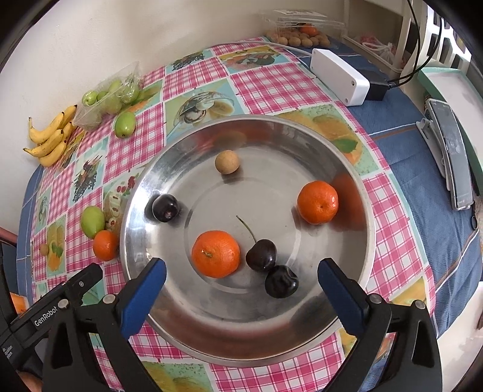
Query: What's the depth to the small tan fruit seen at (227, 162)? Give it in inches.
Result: 7.0
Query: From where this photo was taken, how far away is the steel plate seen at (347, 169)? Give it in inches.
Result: 5.5
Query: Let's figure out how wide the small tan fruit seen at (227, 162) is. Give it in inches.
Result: 1.0
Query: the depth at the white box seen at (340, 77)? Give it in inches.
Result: 7.2
